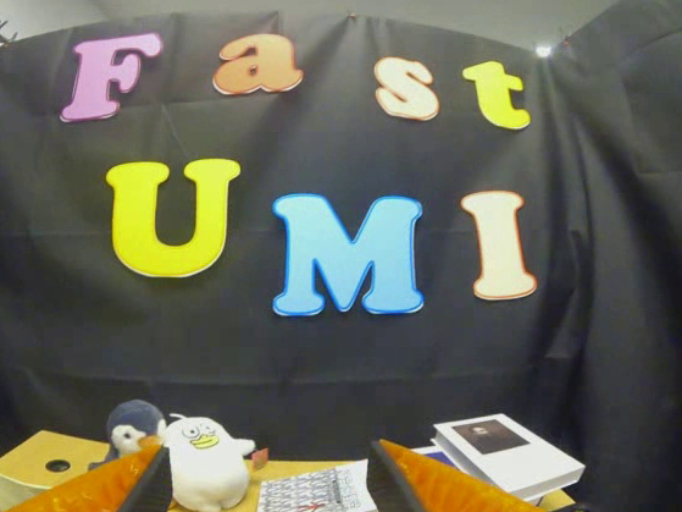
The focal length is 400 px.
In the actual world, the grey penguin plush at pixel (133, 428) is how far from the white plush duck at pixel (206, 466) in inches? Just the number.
5.3
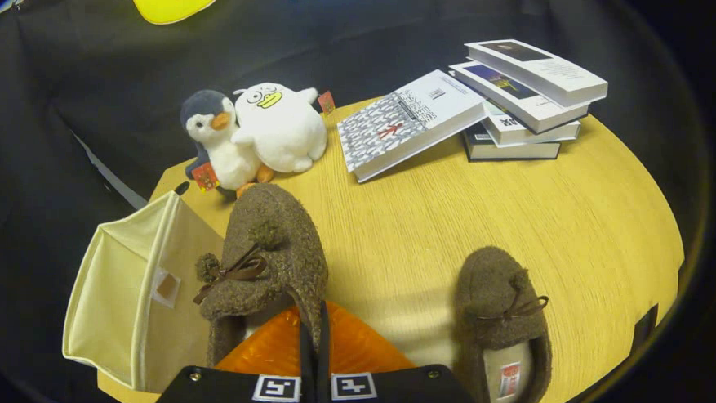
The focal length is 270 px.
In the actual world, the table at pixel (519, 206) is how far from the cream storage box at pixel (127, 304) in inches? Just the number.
23.1
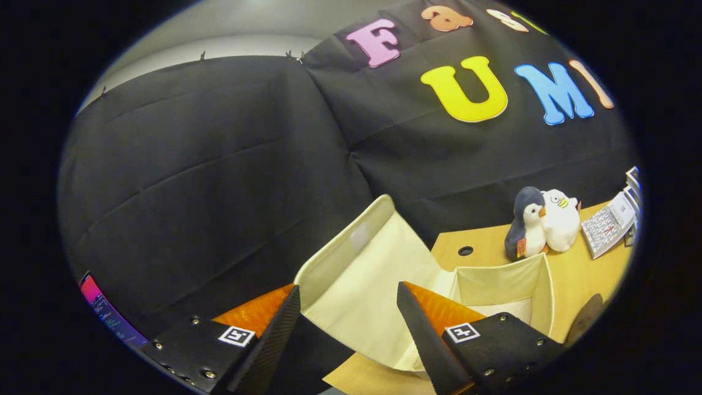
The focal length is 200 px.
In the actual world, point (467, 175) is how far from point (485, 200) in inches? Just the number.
5.7
